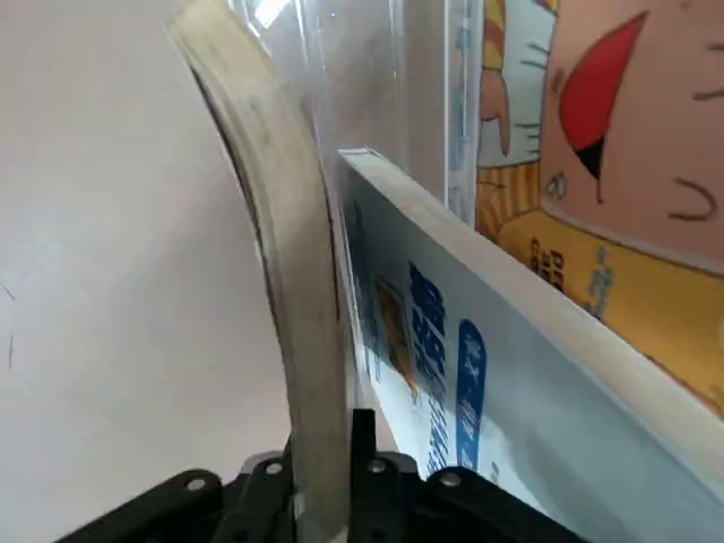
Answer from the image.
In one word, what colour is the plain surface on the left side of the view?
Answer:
White
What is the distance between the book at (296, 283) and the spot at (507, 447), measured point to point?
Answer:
~87 mm
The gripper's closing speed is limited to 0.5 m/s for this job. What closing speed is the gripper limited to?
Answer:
0.5 m/s
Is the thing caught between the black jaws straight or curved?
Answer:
Curved, bending over towards its top
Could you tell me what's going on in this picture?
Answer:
A black gripper is holding a bent paperback by its edge, with the page edges facing the camera. Beside it is a pale book with blue lettering, and a bright cartoon picture with an open red mouth fills the upper right. Some clear plastic is visible behind them.
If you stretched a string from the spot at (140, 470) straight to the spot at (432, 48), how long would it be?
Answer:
~553 mm
